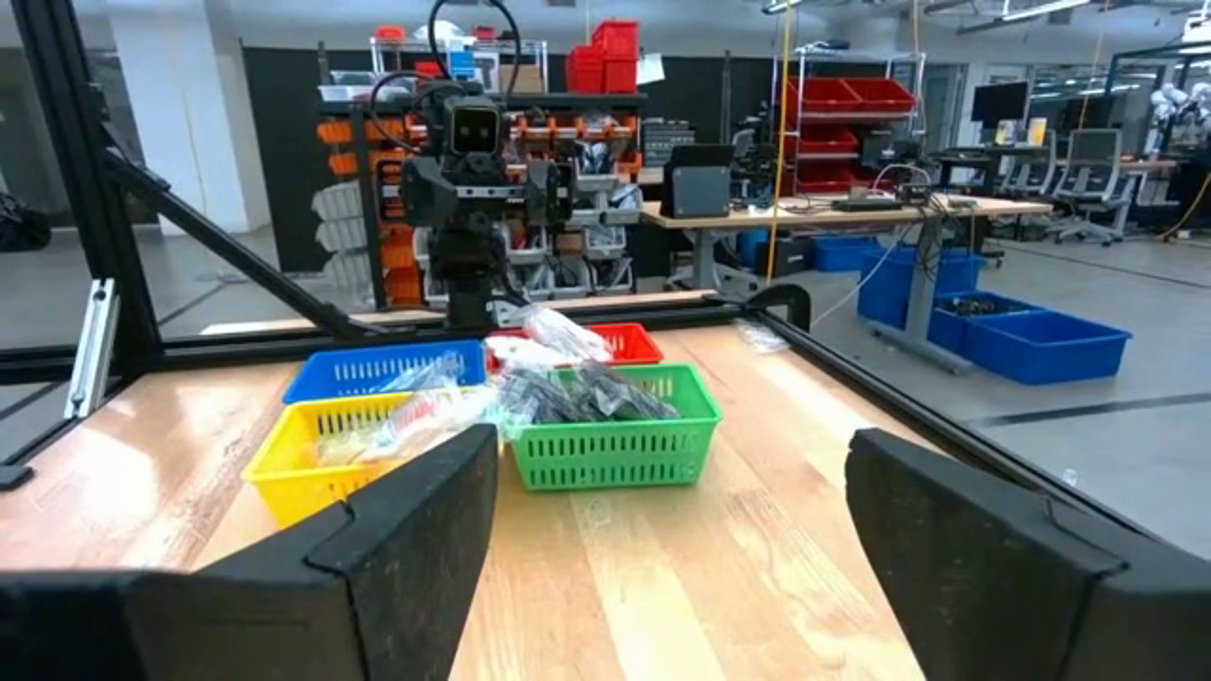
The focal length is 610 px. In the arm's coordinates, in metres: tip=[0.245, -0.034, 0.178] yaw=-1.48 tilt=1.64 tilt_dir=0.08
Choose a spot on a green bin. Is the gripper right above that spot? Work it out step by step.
Green bin: at (615, 445)
Spot straight below the gripper: below the picture
Error right in the picture ~ -0.008 m
Error up in the picture ~ 0.280 m
Picture right, in the arm's axes = (cos(yaw), sin(yaw)) = (cos(-1.48), sin(-1.48)) = (0.091, -0.996)
Picture up, in the arm's axes = (-sin(yaw), cos(yaw)) = (0.996, 0.091)
Move = error right * picture right + error up * picture up = -0.008 * (0.091, -0.996) + 0.280 * (0.996, 0.091) = (0.278, 0.033) m
Goal = tip + move = (0.245, -0.034) + (0.278, 0.033) = (0.523, -0.001) m
Distance to move = sqrt(0.278**2 + 0.033**2) = 0.280 m
Lined up (within 0.02 m)? 0.280 >= 0.02, so no
